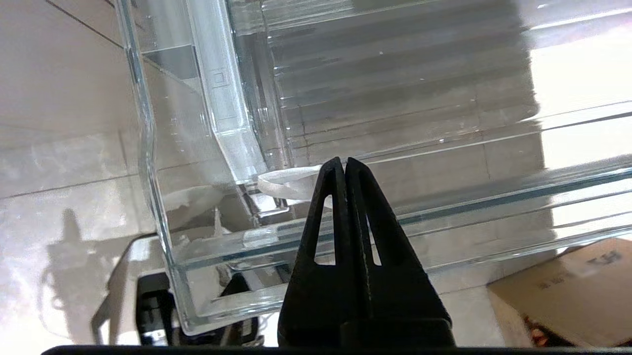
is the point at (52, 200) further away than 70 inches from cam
no
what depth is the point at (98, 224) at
approximately 37.2 inches
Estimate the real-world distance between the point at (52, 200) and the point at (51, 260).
approximately 7.3 inches
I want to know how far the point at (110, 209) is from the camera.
approximately 37.0 inches
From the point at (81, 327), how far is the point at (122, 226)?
approximately 14.3 inches
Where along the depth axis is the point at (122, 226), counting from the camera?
approximately 37.2 inches
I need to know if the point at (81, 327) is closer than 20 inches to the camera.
no
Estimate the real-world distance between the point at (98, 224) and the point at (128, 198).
approximately 5.0 inches
